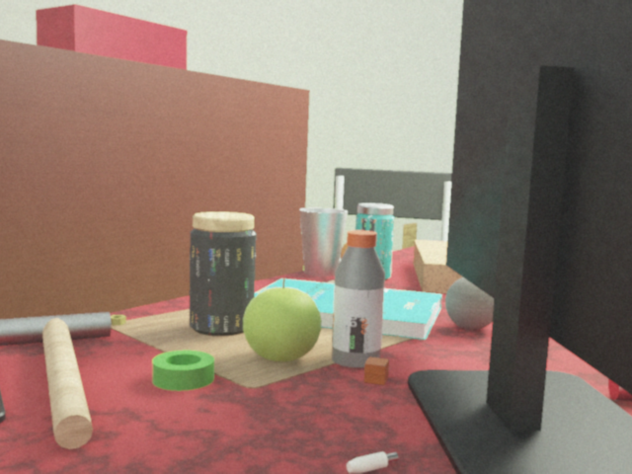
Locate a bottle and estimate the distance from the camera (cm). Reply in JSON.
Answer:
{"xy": [357, 302], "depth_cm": 63.1}

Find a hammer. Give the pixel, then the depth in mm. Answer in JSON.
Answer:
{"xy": [60, 365], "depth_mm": 550}

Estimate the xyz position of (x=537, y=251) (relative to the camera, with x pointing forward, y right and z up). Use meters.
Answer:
(0.466, 0.162, -0.010)

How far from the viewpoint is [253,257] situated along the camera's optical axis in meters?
0.74

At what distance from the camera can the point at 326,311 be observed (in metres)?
0.78

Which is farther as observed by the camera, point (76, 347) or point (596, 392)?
point (76, 347)

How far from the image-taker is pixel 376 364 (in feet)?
1.96

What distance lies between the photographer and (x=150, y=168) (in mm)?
1254

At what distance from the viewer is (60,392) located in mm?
496

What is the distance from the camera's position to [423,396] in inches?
21.55

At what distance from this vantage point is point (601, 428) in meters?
0.49

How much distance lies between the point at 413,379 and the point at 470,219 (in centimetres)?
19.1

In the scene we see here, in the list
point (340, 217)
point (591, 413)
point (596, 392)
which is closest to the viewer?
point (591, 413)

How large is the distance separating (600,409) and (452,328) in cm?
27.8

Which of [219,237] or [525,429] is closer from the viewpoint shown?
[525,429]

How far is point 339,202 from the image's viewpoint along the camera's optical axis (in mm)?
2278

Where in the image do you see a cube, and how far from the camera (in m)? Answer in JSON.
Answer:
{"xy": [376, 370], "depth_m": 0.597}

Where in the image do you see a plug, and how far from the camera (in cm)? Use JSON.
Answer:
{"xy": [370, 462], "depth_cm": 43.4}

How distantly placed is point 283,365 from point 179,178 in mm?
760

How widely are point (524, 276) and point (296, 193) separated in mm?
1192

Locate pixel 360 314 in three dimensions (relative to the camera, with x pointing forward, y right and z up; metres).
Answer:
(0.633, 0.044, -0.076)
